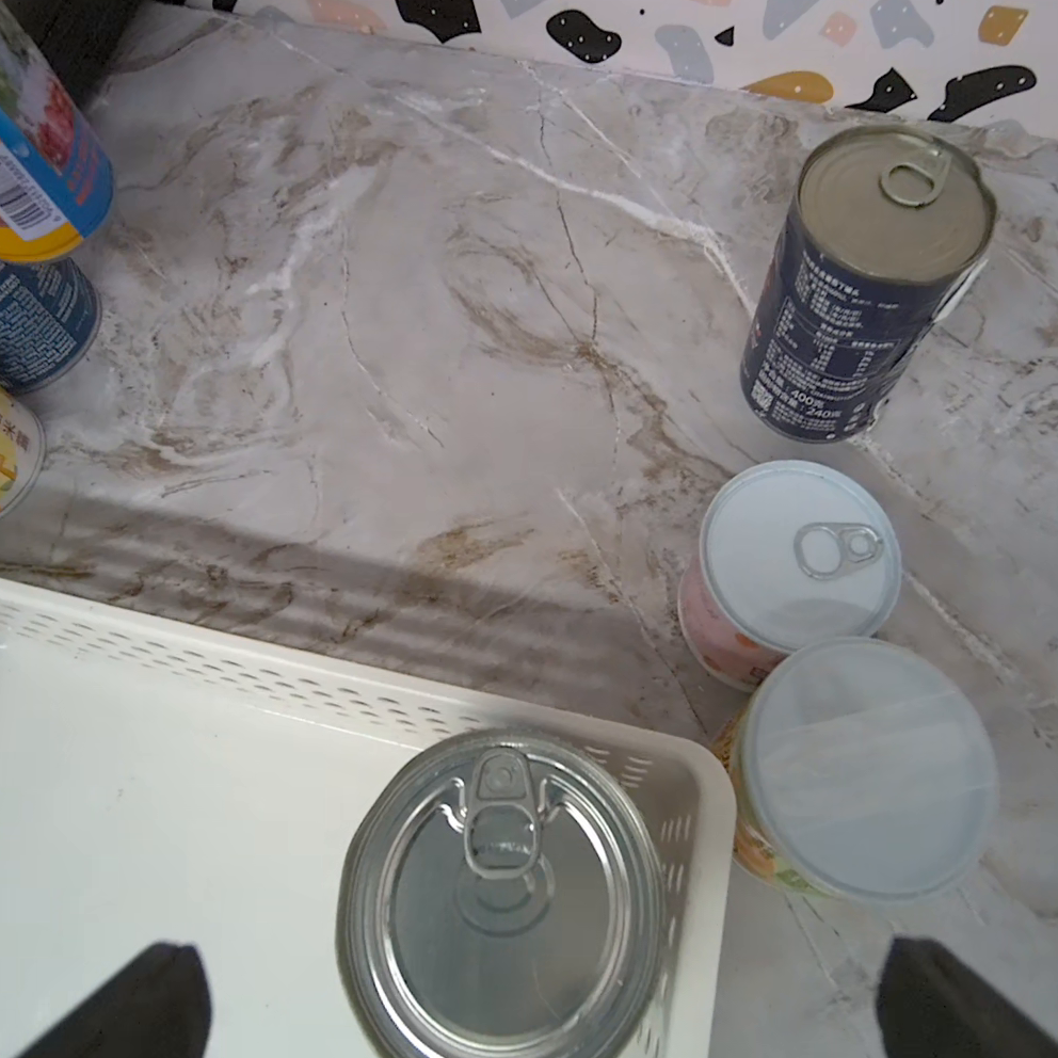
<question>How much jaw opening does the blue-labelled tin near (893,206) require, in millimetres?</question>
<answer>67 millimetres</answer>
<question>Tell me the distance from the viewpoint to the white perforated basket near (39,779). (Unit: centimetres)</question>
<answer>30.8 centimetres</answer>
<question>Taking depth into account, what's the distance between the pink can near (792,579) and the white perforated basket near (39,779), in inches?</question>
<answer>12.7 inches</answer>
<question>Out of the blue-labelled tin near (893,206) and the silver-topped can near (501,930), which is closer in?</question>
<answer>the silver-topped can</answer>
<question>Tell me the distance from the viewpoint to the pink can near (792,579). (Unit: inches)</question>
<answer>10.6 inches</answer>
